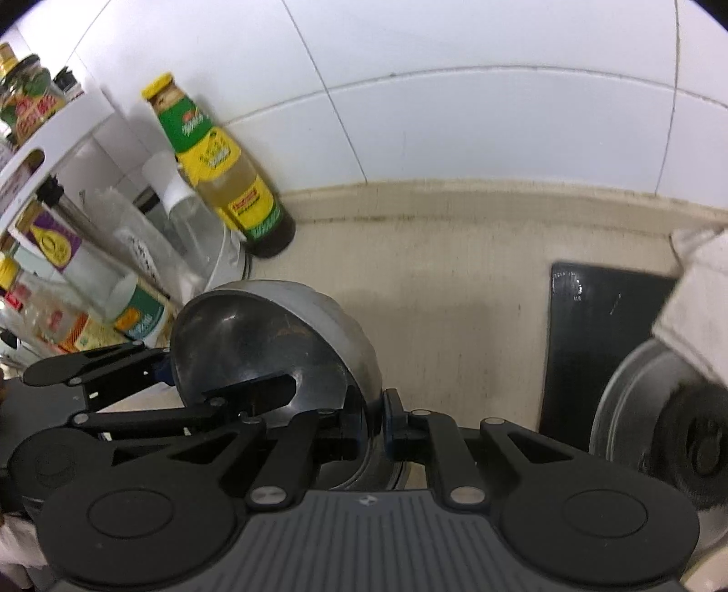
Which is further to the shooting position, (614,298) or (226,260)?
(226,260)

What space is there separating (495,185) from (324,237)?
211 mm

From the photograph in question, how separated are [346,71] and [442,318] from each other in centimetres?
24.5

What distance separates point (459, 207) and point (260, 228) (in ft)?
0.75

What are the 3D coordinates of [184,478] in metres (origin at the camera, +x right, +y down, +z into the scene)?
(-0.037, 0.033, 0.056)

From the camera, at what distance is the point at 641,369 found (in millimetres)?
200

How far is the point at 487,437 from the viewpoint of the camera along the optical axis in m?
0.08

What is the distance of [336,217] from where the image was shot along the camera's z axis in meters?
0.41

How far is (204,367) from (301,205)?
30.7 cm

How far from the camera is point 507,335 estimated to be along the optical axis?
269 millimetres

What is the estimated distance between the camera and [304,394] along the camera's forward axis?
0.16 m

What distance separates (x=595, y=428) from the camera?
0.20 meters

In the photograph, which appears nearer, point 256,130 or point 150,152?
point 256,130

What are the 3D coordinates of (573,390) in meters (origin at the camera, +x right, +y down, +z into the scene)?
(0.157, 0.057, 0.220)

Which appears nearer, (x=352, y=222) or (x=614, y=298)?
(x=614, y=298)

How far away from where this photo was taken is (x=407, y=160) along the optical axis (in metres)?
0.33

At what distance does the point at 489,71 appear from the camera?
212 millimetres

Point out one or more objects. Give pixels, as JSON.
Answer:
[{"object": "pot lid", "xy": [654, 419]}]
